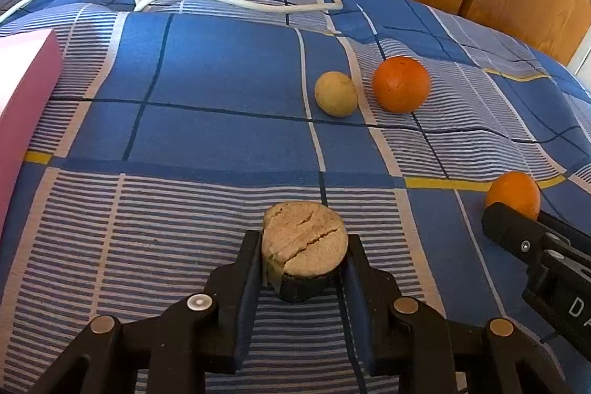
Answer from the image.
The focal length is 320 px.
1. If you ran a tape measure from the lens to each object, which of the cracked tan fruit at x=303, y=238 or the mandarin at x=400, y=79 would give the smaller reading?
the cracked tan fruit
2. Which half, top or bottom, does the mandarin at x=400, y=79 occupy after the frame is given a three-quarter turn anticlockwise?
bottom
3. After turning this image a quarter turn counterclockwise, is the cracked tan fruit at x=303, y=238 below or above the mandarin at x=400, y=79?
below
